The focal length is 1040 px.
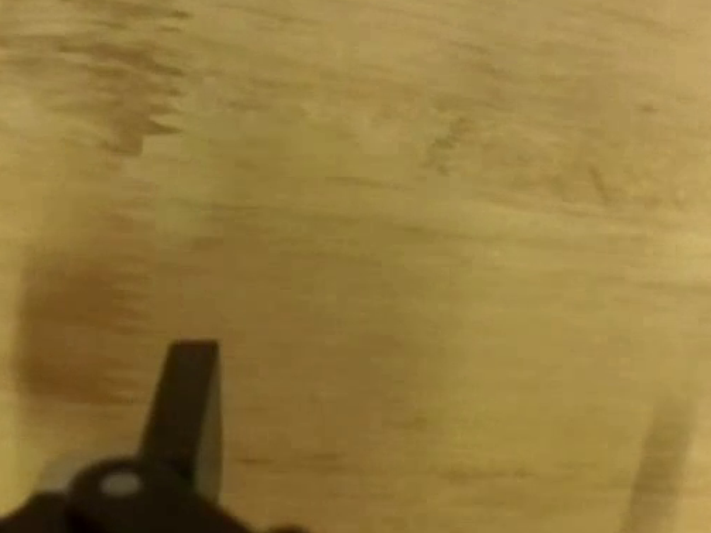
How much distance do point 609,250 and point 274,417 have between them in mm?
68

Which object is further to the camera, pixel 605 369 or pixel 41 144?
pixel 605 369

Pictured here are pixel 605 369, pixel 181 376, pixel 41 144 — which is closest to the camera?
pixel 181 376

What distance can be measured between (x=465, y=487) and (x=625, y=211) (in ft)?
0.193

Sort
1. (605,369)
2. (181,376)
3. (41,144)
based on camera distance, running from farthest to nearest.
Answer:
(605,369) > (41,144) > (181,376)

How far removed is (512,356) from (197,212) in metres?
0.063

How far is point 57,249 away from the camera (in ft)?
0.573

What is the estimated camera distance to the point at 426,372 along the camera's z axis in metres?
0.190

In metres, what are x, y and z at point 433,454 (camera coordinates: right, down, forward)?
(0.014, 0.035, 0.193)

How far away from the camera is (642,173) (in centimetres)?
18.8

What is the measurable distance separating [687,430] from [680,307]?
0.080 feet

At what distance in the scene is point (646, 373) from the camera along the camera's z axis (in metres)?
0.196

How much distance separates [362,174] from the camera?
0.181 meters

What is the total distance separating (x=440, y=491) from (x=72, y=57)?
10.2 cm

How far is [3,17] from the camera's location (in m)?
0.166

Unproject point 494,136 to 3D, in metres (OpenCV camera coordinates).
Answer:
(0.024, -0.023, 0.183)

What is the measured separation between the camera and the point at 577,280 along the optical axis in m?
0.191

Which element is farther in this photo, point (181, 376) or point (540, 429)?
point (540, 429)

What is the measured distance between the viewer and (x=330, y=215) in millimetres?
181

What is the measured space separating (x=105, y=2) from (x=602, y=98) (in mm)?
86

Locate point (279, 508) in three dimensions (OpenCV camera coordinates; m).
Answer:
(-0.014, 0.045, 0.191)

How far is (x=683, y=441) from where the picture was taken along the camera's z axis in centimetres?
20.0

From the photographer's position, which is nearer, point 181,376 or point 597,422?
point 181,376
